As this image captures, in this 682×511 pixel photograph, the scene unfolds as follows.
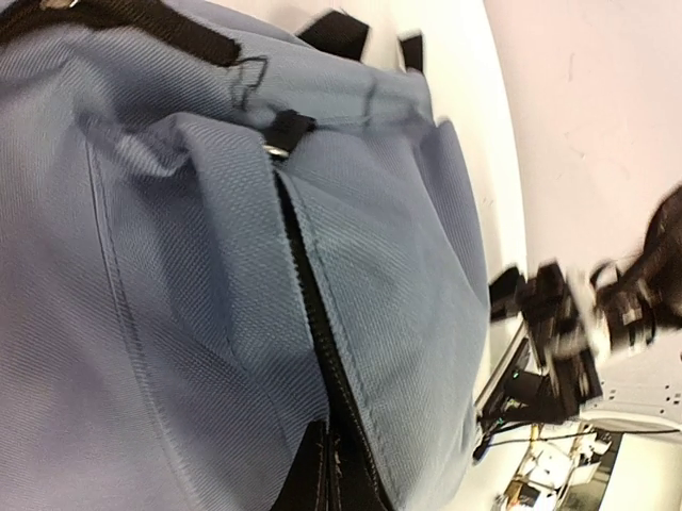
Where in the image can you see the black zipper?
[312,318]

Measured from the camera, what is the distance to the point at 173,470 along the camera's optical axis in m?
0.11

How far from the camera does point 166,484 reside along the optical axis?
11.1 cm

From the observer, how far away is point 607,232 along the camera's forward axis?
49.6 cm

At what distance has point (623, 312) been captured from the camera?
0.19m

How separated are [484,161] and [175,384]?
44.0 cm

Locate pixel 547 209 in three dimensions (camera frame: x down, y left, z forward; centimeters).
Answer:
(-7.0, -37.9, 56.1)

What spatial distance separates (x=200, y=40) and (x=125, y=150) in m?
0.05

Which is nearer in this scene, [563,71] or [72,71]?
[72,71]

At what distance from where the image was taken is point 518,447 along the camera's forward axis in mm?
822

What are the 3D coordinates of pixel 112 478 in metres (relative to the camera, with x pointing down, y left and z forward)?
(0.088, 0.084, 0.101)

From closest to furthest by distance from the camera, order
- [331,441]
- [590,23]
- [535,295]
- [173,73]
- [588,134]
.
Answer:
[331,441] < [173,73] < [535,295] < [590,23] < [588,134]

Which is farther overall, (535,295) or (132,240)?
(535,295)

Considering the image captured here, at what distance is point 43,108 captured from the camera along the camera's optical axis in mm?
91

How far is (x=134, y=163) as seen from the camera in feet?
0.37

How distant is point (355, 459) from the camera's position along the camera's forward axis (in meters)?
0.07

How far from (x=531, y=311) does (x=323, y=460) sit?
0.12m

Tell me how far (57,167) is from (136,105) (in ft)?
0.12
